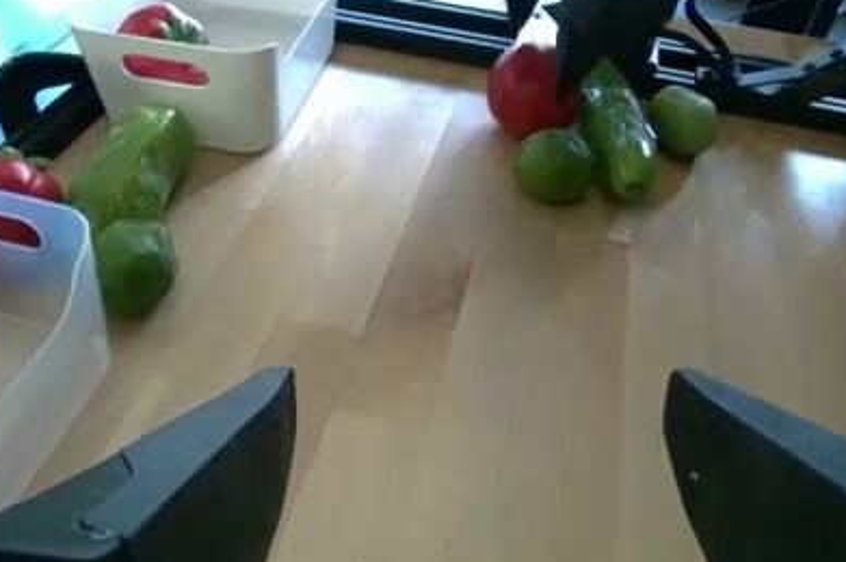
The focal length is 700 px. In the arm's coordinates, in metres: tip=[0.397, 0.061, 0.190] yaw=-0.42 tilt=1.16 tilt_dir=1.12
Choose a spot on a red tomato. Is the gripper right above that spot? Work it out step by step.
Red tomato: at (520, 89)
Going straight down, the gripper lands: below the image
Error right in the image ≈ 0.065 m
Error up in the image ≈ 0.381 m
Image right, in the arm's axes = (cos(yaw), sin(yaw)) = (cos(-0.42), sin(-0.42)) = (0.913, -0.408)
Image up, in the arm's axes = (-sin(yaw), cos(yaw)) = (0.408, 0.913)
Move = error right · image right + error up · image up = 0.065 · (0.913, -0.408) + 0.381 · (0.408, 0.913) = (0.215, 0.321) m
Goal = tip + move = (0.397, 0.061) + (0.215, 0.321) = (0.612, 0.382) m
Length of the move = √(0.215² + 0.321²) = 0.386 m
Lined up (within 0.02 m)? 0.386 ≥ 0.02, so no
